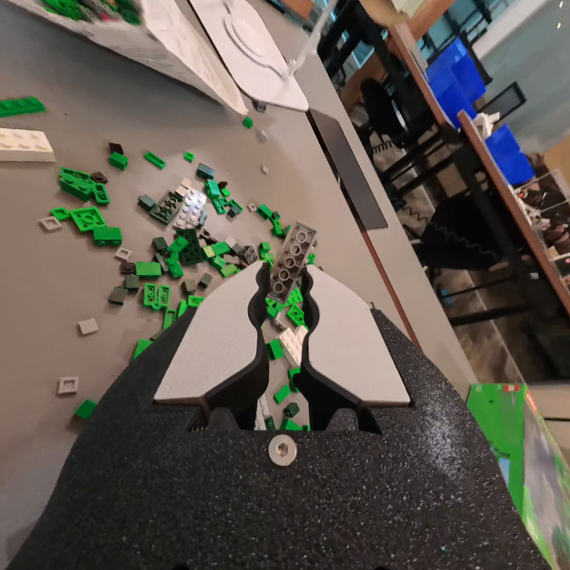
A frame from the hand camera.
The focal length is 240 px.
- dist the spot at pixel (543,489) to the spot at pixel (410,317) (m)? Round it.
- about 0.24 m
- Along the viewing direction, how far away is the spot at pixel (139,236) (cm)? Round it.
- about 19 cm
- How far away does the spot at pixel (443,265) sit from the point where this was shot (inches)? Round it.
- about 66 in
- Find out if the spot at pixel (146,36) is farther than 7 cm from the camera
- yes
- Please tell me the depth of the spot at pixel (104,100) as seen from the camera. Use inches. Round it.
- about 8 in
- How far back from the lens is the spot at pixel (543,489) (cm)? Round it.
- about 29 cm
